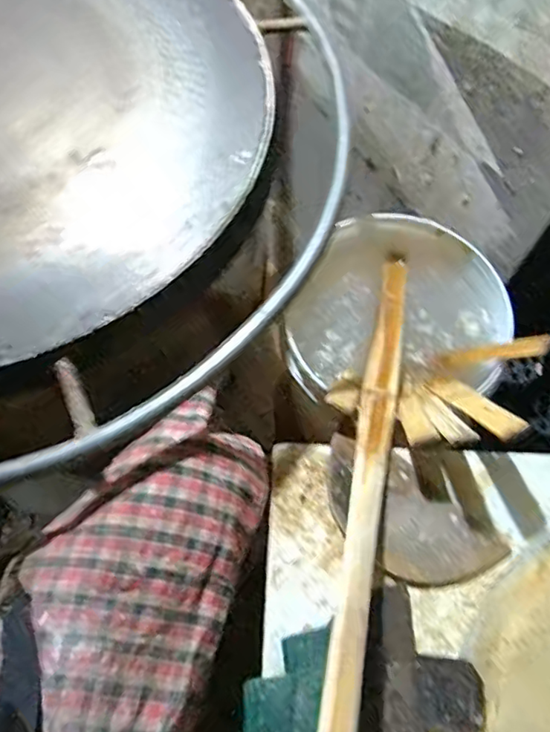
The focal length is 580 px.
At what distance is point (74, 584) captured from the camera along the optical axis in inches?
18.13

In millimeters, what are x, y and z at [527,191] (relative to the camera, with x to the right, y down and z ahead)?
(332, -229, 742)

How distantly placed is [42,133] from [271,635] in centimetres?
54.1

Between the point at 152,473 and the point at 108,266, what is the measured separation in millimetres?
190

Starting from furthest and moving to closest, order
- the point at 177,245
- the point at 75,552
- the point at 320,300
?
the point at 320,300 > the point at 177,245 > the point at 75,552

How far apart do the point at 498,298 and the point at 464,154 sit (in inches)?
9.16

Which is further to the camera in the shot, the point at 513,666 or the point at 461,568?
the point at 461,568

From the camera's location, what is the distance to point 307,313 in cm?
76.4

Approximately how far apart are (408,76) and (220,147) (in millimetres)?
415

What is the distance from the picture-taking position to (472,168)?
2.672 ft

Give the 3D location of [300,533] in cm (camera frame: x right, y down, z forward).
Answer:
(2.7, 17.2, 59.4)

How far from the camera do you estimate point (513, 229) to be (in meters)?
0.784

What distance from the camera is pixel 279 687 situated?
522 millimetres

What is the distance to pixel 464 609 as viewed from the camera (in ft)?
1.853

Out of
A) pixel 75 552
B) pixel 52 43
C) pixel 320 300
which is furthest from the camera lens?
pixel 320 300

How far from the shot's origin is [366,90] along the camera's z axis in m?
0.915

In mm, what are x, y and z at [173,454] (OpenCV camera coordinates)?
(-90, 80, 522)

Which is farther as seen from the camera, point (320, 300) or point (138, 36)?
point (320, 300)

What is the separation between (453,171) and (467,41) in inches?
7.04

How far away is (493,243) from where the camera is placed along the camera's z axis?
0.813 m

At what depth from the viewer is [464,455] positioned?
0.619 m

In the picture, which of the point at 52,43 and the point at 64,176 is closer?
the point at 64,176

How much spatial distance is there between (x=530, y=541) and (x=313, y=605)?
0.776 feet
